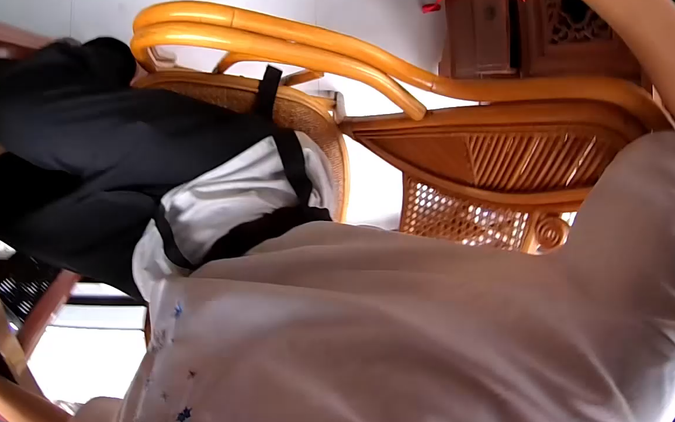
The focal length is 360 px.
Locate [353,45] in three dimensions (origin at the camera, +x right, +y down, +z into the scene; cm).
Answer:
(2.1, -20.0, 40.6)

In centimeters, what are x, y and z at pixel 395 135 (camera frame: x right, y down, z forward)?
(9.5, -12.0, 57.2)

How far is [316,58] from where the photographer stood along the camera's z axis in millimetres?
403

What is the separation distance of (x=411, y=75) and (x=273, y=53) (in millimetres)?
178

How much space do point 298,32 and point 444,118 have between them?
8.92 inches

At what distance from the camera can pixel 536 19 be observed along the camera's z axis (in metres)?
0.64

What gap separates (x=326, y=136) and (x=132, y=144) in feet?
1.20

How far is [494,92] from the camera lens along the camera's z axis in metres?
0.42

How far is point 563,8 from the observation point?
56.7 cm

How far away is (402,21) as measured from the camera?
3.452 feet

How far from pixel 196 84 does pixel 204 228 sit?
0.889ft

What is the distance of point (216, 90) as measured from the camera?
57.3 cm

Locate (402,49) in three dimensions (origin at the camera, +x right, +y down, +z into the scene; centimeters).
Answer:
(22.1, -51.7, 107.6)

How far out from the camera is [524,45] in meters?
0.69

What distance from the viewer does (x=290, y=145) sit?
1.551 ft

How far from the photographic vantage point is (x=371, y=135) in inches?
24.37
